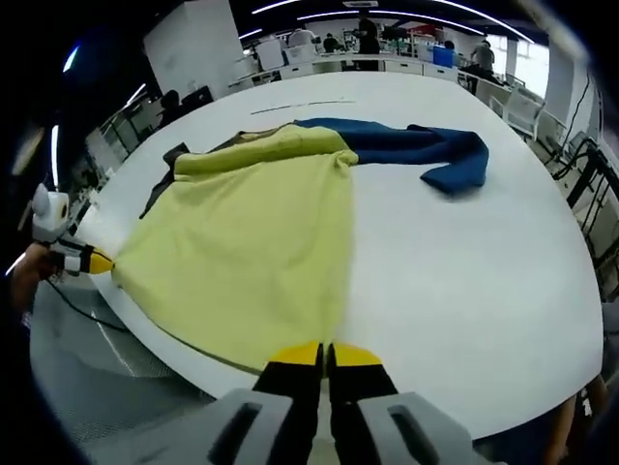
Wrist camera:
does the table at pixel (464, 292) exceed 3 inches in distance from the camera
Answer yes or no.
yes
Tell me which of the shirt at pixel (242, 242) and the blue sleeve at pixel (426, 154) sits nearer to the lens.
the shirt
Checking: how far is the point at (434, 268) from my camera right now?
5.8 inches
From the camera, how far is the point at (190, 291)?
6.4 inches
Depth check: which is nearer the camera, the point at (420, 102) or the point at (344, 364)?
the point at (344, 364)
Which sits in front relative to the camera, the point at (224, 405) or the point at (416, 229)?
the point at (224, 405)
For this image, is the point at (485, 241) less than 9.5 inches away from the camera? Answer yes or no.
yes
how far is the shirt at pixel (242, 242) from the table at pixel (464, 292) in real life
7.8 inches
